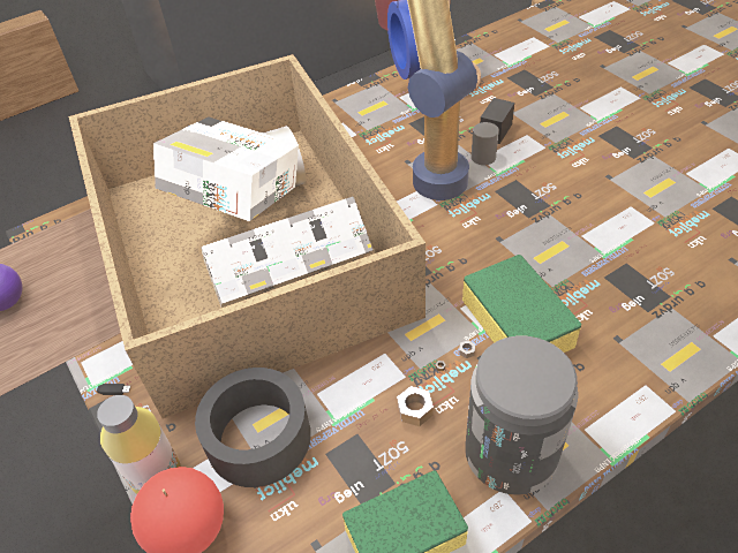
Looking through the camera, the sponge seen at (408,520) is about 59.1 cm away.
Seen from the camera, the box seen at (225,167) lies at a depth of 71.8 cm.
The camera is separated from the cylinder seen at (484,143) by 92.3 cm.
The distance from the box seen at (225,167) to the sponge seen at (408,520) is 38.9 cm.
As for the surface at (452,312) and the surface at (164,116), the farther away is the surface at (164,116).
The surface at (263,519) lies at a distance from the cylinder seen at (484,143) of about 55.1 cm.
